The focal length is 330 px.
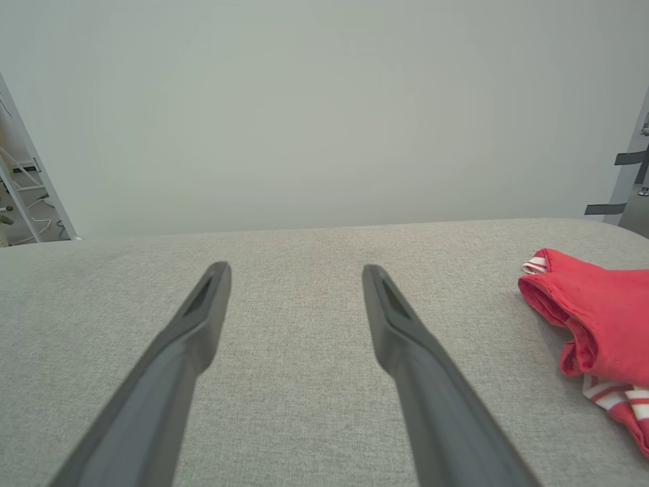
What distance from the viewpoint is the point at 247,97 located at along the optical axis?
23.31 inches

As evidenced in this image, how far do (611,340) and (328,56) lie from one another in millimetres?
526

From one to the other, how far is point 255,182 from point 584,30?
22.98 inches

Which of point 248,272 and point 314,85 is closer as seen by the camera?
point 248,272

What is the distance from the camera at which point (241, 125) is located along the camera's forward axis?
0.619 meters

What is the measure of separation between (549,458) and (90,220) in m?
0.934

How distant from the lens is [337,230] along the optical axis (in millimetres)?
474

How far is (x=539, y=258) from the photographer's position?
13.75 inches

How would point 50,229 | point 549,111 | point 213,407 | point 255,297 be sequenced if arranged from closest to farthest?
point 213,407 < point 255,297 < point 549,111 < point 50,229

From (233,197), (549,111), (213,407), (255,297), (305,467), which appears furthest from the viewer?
(233,197)

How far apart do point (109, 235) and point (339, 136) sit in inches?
24.42

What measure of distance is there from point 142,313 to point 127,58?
0.520 m

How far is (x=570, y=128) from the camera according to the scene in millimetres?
586

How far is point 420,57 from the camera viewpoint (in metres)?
0.546

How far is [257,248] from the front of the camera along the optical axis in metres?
0.429

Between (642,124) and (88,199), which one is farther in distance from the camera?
(88,199)

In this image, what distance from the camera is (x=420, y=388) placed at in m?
0.071

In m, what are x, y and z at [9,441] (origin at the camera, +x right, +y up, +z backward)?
(-0.226, -0.143, -0.205)

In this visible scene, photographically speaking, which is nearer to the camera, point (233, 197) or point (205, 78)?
point (205, 78)

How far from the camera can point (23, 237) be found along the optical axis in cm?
138.5

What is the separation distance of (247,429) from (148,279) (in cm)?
23.5

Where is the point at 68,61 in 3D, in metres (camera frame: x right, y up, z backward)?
(-0.494, 0.356, -0.575)

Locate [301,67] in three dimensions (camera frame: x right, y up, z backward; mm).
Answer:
(-40, 301, -562)
